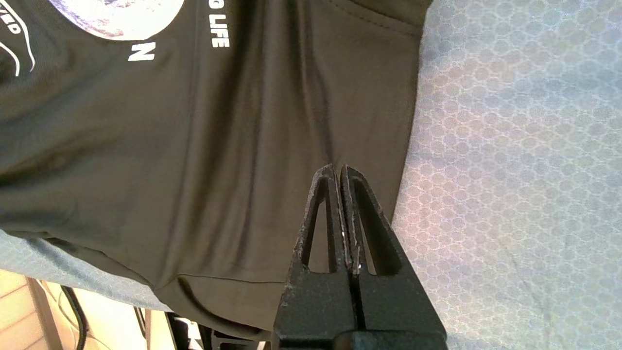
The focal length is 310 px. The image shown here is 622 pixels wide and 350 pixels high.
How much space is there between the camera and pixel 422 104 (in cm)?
17.3

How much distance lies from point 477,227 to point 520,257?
0.098 feet

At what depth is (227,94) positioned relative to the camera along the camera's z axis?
19.3 cm

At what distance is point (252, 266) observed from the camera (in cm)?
22.5

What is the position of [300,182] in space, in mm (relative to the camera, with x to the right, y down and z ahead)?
(-8, 4, 199)

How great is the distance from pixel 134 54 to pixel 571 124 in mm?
258

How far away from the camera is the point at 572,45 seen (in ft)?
0.480

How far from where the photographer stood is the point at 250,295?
9.27 inches

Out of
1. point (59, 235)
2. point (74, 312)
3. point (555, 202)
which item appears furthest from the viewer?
point (74, 312)

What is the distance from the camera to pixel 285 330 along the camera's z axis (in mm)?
70

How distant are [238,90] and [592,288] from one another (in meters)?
0.234

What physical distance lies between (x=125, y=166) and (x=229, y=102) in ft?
0.330

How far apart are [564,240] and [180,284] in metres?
0.265

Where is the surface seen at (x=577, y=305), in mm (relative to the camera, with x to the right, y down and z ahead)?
(153, 74, 180)

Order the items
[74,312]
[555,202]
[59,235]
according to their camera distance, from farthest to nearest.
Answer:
[74,312] > [59,235] > [555,202]

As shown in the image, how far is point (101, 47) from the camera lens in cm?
21.1

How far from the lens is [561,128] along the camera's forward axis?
15.7 centimetres

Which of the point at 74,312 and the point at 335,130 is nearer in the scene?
the point at 335,130

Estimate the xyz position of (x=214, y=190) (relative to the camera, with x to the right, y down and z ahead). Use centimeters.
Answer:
(-6.8, 1.0, 21.7)

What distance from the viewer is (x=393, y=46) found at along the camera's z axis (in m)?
0.159

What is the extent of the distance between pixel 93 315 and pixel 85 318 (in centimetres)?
5.7

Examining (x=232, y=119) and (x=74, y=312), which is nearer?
(x=232, y=119)

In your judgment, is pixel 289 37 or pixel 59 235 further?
pixel 59 235
